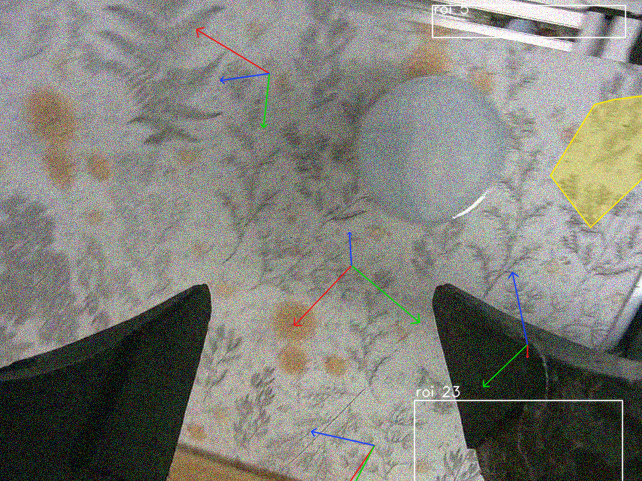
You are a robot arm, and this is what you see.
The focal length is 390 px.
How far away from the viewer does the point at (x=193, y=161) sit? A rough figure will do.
314 mm
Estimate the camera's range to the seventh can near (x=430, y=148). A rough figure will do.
199 mm
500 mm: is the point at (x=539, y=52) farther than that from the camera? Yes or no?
no
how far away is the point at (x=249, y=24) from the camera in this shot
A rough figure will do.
276 mm
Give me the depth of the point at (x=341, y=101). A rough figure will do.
282 mm
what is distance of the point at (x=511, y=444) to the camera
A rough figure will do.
91 mm
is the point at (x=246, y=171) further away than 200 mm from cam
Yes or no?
yes
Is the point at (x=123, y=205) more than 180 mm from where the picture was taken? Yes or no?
yes
